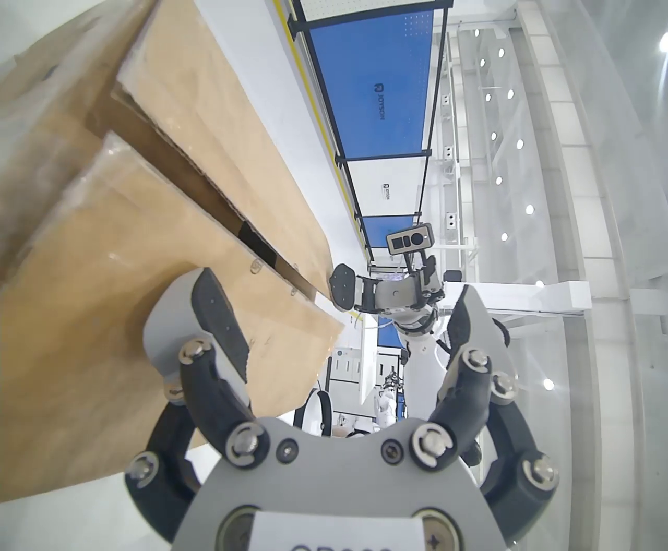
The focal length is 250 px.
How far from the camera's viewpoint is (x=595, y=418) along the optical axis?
372.2cm

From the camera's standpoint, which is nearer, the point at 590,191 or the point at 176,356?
the point at 176,356

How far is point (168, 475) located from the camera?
0.204 feet

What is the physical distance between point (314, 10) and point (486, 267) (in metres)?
6.20

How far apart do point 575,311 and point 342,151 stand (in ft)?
16.61

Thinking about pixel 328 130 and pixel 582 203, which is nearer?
pixel 328 130

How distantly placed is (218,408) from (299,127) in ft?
8.26

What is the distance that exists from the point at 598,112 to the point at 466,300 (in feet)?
22.31

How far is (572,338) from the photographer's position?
4.47m

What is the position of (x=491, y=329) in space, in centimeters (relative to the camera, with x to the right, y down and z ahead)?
(5.7, 2.0, 9.2)

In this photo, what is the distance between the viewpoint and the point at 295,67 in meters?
1.99

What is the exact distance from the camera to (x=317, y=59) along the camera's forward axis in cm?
210.3

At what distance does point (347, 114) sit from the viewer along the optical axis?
2609 mm

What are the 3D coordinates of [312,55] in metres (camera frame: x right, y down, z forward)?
(-0.236, -1.920, 2.077)

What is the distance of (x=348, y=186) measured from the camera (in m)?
3.85

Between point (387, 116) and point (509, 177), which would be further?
point (509, 177)

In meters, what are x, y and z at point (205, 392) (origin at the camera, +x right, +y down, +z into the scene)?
(-0.039, 0.034, 0.071)

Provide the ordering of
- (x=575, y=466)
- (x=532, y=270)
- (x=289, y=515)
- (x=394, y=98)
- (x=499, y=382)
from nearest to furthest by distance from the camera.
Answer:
(x=289, y=515), (x=499, y=382), (x=394, y=98), (x=575, y=466), (x=532, y=270)

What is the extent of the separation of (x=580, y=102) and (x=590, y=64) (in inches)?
26.27

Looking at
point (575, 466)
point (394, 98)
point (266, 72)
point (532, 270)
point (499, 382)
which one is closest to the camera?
point (499, 382)

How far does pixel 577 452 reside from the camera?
391.3cm

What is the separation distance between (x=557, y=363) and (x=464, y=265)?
2.78 m

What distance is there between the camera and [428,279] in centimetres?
28.3
